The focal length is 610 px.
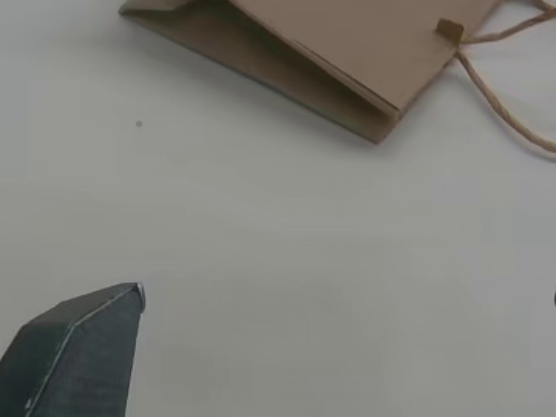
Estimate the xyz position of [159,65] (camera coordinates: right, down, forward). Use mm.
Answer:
(-48, -58, 253)

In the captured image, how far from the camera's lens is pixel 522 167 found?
0.720ft

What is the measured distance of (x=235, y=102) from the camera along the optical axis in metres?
0.240

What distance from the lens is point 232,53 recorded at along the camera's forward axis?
0.805ft

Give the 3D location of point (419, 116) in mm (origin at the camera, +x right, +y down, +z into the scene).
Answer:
(53, -34, 232)

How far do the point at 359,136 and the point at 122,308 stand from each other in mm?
154

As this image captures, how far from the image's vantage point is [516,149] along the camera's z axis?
0.226 metres

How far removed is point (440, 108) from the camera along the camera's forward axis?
0.769ft

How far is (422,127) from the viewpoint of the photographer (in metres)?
0.229

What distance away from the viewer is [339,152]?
0.222 m

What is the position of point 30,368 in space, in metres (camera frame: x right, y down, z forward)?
(-0.027, 0.017, 0.064)

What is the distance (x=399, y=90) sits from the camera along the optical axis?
21.8 centimetres

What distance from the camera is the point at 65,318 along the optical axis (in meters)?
0.073

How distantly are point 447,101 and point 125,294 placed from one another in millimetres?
182
